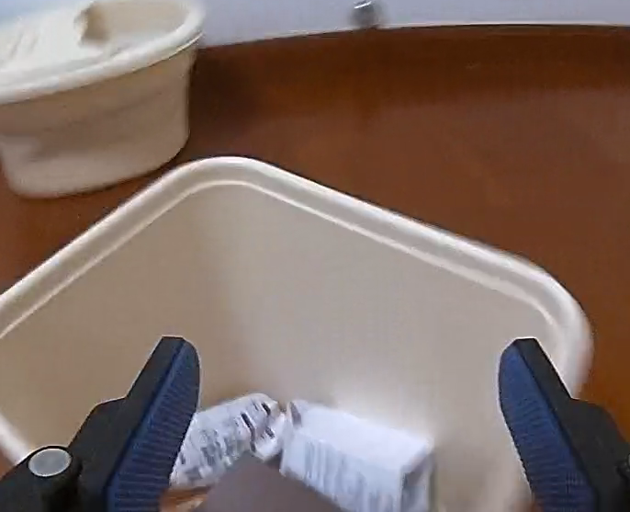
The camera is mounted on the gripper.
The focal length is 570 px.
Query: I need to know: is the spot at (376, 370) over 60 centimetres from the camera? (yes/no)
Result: No.
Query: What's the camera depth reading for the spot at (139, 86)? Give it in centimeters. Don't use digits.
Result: Sixty-eight centimetres.
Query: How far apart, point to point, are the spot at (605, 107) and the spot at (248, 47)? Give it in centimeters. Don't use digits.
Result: Sixty-seven centimetres.
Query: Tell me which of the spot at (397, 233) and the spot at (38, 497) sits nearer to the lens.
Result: The spot at (38, 497).
